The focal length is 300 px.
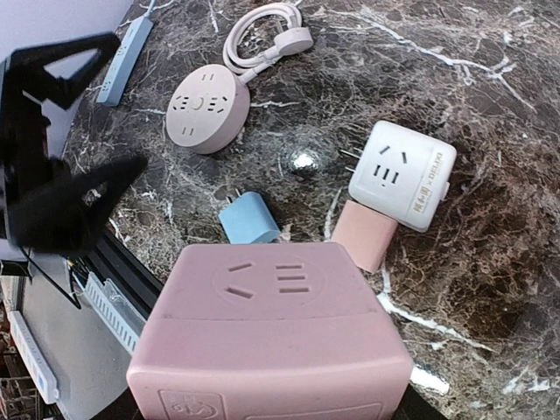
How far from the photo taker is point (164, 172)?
35.7cm

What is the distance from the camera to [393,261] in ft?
0.720

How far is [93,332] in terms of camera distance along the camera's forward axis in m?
0.400

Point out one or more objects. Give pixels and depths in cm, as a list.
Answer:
- round pink socket (208, 109): 29.5 cm
- pink cube socket (271, 337): 5.7 cm
- white cube socket (402, 175): 17.1 cm
- small pink adapter (365, 234): 20.7 cm

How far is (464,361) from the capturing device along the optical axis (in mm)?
178

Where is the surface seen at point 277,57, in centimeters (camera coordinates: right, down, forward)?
(0.6, -16.0, 28.5)

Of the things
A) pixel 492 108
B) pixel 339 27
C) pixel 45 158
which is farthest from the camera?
pixel 339 27

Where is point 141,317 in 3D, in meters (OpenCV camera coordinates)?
(-0.167, 0.136, 0.342)

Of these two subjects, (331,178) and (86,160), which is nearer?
(331,178)

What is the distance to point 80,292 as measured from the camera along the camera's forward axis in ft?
1.407

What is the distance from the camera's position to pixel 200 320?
0.062 m

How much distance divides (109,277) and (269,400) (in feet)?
1.377

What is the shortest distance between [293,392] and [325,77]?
0.913ft

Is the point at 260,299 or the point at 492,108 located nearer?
the point at 260,299

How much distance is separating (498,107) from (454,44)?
0.073 meters

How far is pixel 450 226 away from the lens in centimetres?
20.1

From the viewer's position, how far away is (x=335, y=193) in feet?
0.820

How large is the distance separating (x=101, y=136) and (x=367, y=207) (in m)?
0.461
